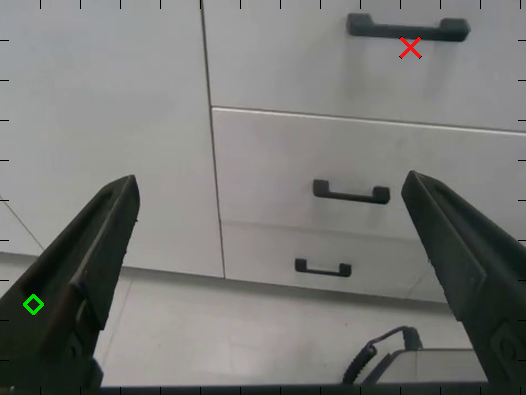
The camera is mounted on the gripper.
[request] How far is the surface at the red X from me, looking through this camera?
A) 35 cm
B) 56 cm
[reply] A
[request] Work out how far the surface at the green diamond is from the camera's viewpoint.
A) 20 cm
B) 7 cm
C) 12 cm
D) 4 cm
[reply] B
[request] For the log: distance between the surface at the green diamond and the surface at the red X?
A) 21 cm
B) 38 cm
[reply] B
